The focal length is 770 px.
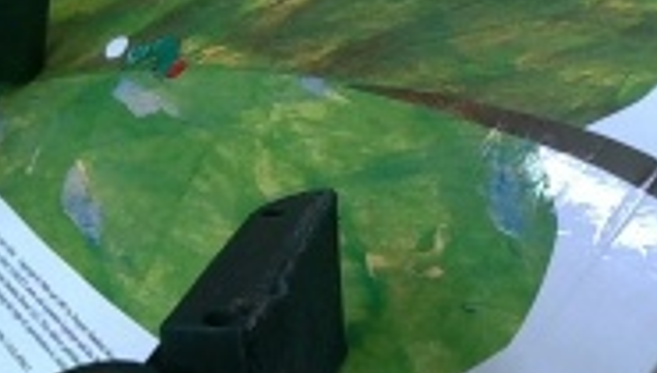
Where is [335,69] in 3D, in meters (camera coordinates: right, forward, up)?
(0.002, 0.129, 0.019)

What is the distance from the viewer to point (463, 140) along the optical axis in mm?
106

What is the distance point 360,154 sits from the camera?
113 millimetres

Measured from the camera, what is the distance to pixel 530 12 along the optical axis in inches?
4.65

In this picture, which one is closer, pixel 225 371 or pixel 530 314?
pixel 225 371

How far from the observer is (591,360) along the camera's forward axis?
0.274 feet

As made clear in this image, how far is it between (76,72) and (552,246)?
0.109m

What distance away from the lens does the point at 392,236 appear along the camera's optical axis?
0.335ft

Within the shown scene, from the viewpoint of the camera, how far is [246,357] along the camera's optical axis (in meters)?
0.068

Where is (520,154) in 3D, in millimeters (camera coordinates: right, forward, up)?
(26, 101, 4)

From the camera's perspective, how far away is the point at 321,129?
121mm

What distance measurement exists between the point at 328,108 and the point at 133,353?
4.5cm

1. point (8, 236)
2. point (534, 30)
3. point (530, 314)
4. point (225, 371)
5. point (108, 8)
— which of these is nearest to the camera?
point (225, 371)

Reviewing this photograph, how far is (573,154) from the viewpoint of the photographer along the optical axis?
0.320 ft

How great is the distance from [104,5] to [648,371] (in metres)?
0.137

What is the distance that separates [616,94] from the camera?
3.94 inches

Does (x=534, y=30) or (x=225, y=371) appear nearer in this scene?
(x=225, y=371)

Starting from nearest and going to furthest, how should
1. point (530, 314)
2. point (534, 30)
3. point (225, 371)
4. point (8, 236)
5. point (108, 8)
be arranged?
point (225, 371) < point (530, 314) < point (534, 30) < point (8, 236) < point (108, 8)

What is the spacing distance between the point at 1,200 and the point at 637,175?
0.382 feet

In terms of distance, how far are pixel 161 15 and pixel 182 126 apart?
3.2 cm

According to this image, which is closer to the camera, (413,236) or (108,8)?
(413,236)

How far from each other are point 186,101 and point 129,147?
1.3 cm

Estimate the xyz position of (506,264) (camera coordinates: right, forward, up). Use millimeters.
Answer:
(22, 93, -10)
